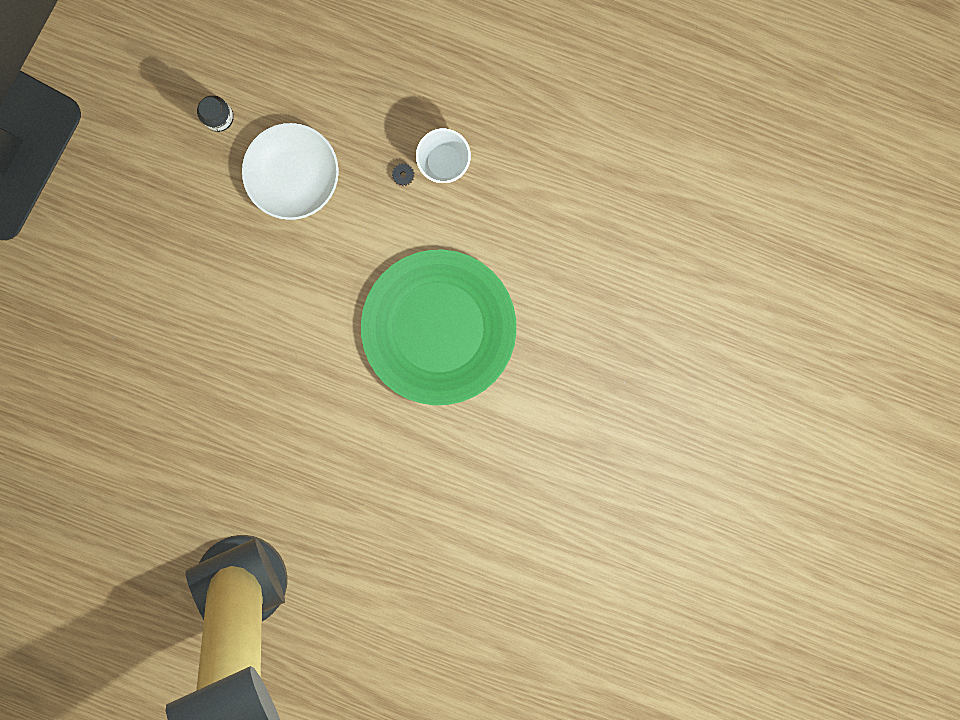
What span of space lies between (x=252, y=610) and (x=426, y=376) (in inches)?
18.55

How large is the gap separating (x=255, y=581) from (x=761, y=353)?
0.76 m

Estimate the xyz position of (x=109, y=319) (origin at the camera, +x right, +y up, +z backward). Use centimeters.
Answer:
(-51.1, 5.6, -340.0)

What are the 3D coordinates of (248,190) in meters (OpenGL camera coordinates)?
(-0.316, 0.232, -3.371)

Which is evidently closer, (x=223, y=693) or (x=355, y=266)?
(x=223, y=693)

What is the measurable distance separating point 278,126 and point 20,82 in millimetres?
362

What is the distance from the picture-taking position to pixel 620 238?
339.9 centimetres

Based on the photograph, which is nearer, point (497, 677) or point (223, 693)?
point (223, 693)

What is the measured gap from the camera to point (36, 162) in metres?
3.39

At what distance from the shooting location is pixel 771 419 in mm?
3398

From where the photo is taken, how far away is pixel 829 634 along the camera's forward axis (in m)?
3.40

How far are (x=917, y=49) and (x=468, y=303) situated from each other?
711mm

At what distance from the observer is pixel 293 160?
11.144ft

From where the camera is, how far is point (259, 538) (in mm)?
3391

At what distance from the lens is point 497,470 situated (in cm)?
339.8

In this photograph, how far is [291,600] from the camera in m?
3.40

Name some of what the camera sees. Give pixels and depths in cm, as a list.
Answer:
- cup (443, 155): 339.6 cm
- bottle (215, 113): 329.5 cm
